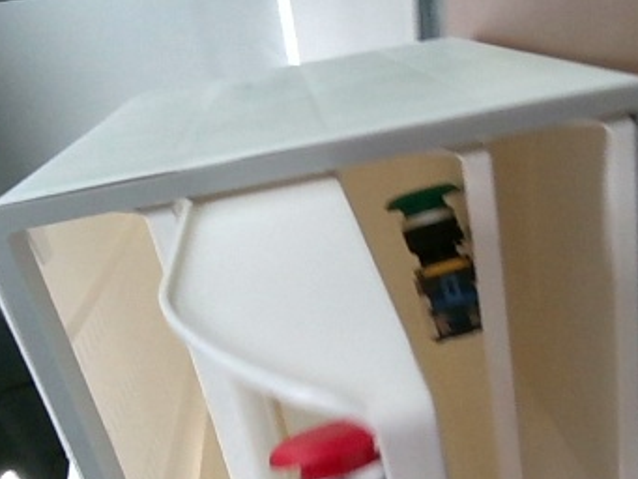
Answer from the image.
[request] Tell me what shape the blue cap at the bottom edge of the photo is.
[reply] It's red, not blue, and rounded.
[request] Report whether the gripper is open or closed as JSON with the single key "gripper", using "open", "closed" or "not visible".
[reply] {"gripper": "not visible"}
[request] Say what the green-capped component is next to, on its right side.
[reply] The green-capped component is next to a narrow white divider.
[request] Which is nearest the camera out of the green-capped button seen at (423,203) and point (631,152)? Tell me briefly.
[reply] The closer one is point (631,152).
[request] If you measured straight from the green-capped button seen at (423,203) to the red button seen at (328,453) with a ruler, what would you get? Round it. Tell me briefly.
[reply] Estimated: 19 cm.
